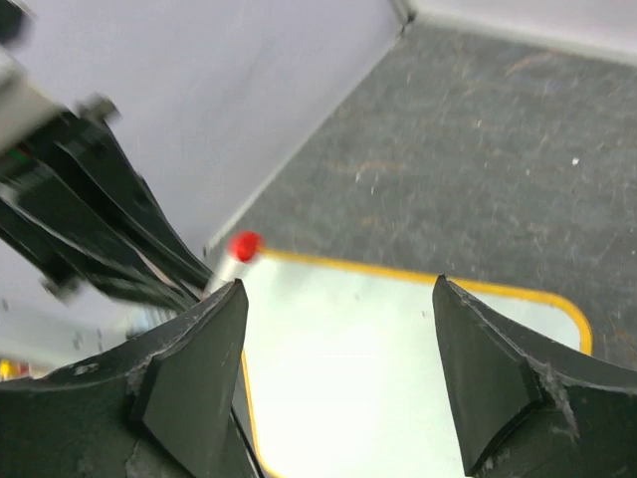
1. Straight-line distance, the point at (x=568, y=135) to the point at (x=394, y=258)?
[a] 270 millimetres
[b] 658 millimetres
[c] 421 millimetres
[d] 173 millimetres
a
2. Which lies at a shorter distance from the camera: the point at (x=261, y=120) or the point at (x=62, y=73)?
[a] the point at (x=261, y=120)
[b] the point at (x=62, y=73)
b
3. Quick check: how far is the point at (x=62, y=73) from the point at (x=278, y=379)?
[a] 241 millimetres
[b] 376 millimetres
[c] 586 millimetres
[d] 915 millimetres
c
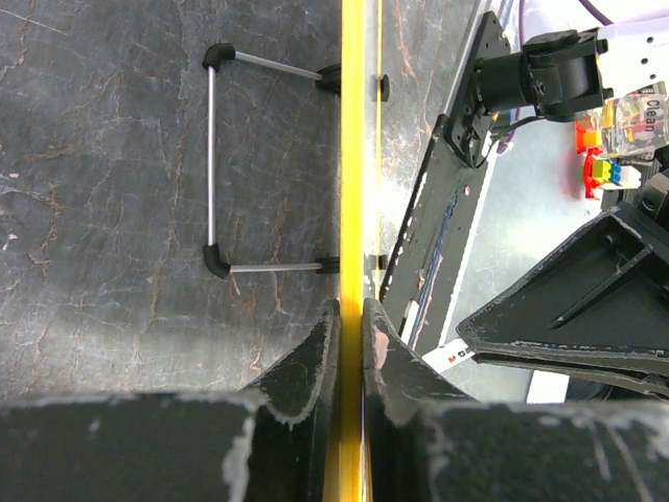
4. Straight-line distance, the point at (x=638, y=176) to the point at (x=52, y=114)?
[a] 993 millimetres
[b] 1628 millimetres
a
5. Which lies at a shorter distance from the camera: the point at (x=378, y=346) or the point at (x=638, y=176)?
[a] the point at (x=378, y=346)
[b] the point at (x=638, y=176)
a
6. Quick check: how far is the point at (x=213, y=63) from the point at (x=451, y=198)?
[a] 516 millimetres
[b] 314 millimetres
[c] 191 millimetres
b
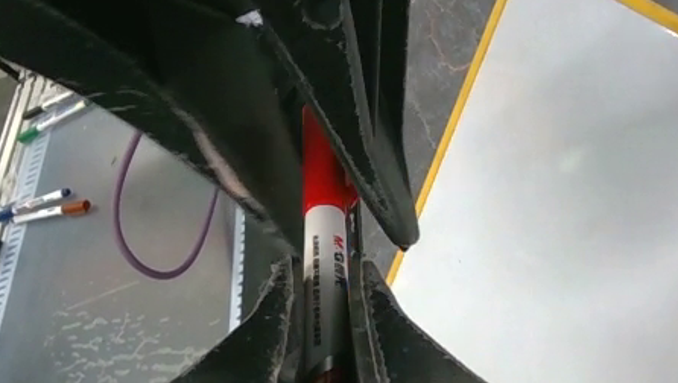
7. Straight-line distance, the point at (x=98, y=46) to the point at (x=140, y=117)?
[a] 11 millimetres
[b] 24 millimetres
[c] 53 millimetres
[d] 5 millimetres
b
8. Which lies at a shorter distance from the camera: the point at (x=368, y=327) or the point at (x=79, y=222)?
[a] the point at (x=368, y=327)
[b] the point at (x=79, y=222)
a
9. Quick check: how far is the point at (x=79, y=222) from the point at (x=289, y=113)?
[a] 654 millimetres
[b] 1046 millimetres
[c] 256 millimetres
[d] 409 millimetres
a
